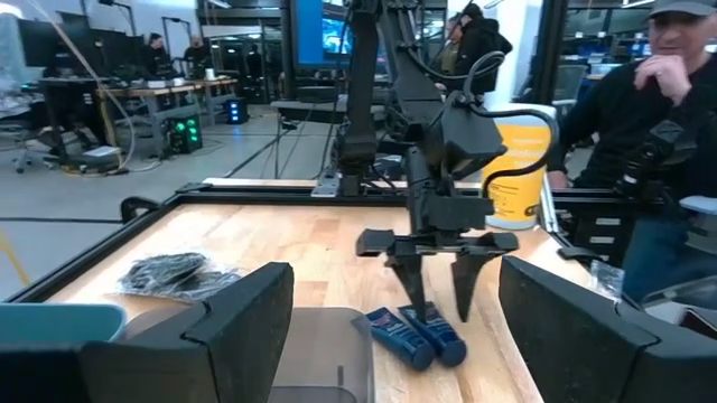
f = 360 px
Query: I need the tube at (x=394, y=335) at the teal bin at (x=43, y=324). Do I move it left or right in the picture?
[A] left [B] right
Result: A
Query: Hey, the gripper's getting a bit close to the dark blue packet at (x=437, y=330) — which way should it scoot sideways to line up?
[A] right [B] left
Result: A
